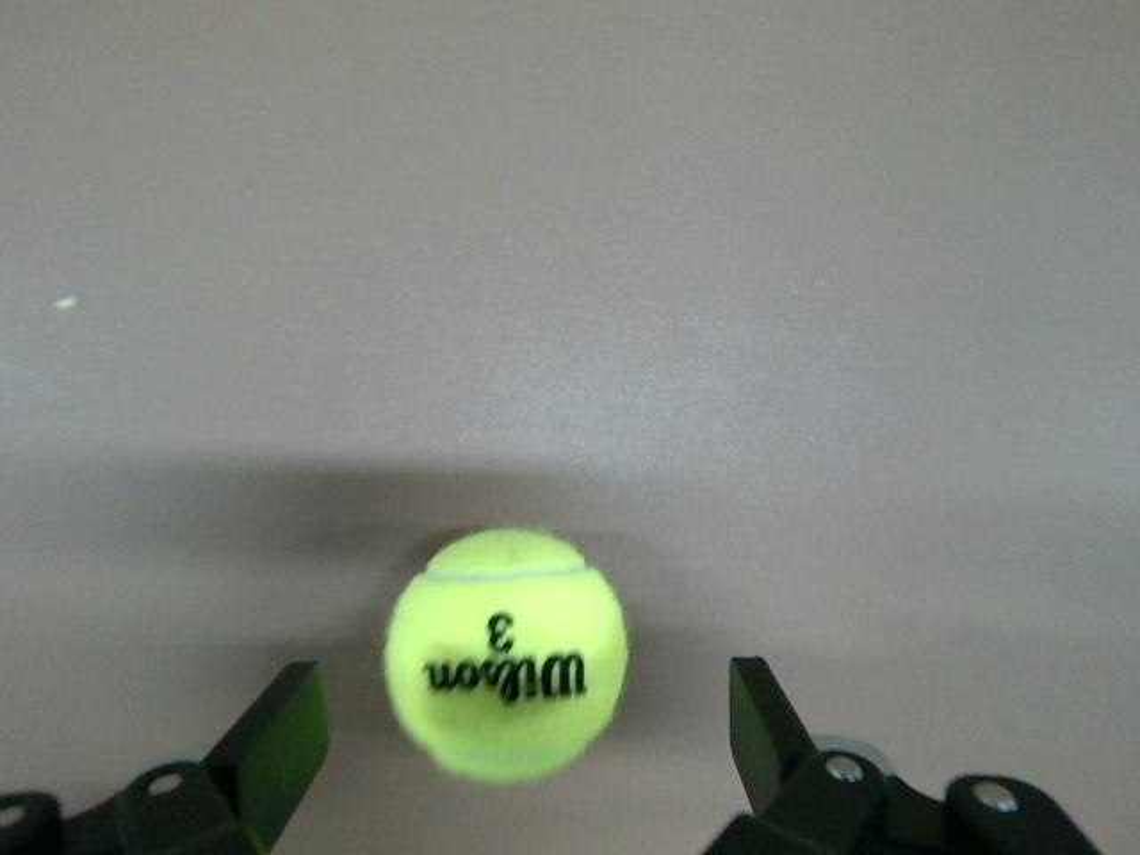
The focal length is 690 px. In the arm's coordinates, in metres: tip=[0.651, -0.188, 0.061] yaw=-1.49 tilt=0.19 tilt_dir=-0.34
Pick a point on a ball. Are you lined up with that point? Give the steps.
Ball: at (508, 654)
Spot straight below the gripper: (528, 675)
Gap right in the picture ~ -0.005 m
Gap up in the picture ~ 0.005 m
Picture right, in the arm's axes = (cos(yaw), sin(yaw)) = (cos(-1.49), sin(-1.49)) = (0.081, -0.997)
Picture up, in the arm's axes = (-sin(yaw), cos(yaw)) = (0.997, 0.081)
Move = gap right * picture right + gap up * picture up = -0.005 * (0.081, -0.997) + 0.005 * (0.997, 0.081) = (0.005, 0.005) m
Goal = tip + move = (0.651, -0.188) + (0.005, 0.005) = (0.656, -0.183) m
Length of the move = sqrt(0.005**2 + 0.005**2) = 0.007 m
Lined up (within 0.02 m)? 0.007 < 0.02, so yes
